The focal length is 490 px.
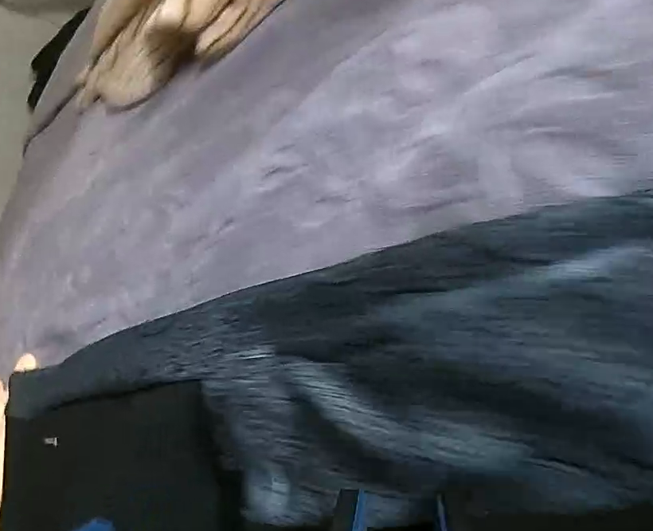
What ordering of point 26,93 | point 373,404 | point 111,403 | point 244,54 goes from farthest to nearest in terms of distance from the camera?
1. point 26,93
2. point 244,54
3. point 111,403
4. point 373,404

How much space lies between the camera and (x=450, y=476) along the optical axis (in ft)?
0.338

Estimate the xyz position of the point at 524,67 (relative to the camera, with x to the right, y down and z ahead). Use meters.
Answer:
(0.062, -0.069, 0.146)

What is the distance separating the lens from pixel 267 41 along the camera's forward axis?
0.277m

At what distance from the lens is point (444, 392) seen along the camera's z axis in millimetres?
110

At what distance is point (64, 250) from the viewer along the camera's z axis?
0.407 meters

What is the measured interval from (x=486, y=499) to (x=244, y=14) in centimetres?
32.1

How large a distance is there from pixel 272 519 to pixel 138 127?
33.5cm

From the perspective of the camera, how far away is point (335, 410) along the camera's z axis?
0.417ft

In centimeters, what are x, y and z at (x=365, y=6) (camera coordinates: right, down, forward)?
(1.4, -13.2, 22.3)

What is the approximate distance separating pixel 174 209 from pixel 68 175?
33.6 cm

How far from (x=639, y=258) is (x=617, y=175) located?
33mm

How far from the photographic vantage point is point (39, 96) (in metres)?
1.596

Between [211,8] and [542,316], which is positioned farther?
[211,8]

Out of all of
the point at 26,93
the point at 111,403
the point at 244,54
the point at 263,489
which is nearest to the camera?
the point at 263,489

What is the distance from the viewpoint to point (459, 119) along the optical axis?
0.158 metres

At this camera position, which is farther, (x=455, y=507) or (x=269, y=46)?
(x=269, y=46)

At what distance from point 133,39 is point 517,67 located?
1.786 ft

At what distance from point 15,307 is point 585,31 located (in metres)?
0.625

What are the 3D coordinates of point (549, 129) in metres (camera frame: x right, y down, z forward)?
(0.063, -0.043, 0.131)

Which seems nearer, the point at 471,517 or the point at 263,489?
the point at 471,517

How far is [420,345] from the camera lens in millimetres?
119

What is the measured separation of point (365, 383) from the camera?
126 millimetres
